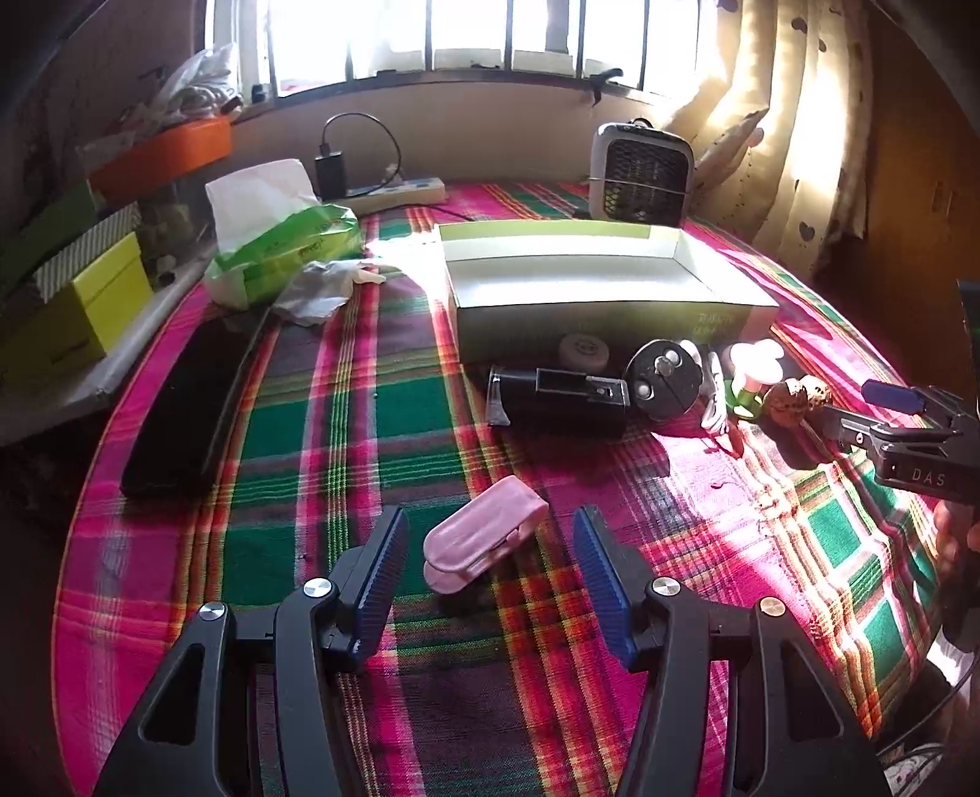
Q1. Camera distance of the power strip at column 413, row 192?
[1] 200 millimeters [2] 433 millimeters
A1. 2

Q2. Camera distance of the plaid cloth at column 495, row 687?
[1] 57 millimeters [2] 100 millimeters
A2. 2

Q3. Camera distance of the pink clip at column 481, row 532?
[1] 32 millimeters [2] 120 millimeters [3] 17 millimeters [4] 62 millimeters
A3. 2

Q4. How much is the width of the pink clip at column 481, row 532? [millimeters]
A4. 22 millimeters

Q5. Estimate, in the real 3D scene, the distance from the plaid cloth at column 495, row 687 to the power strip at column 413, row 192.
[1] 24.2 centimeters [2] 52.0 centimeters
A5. 2

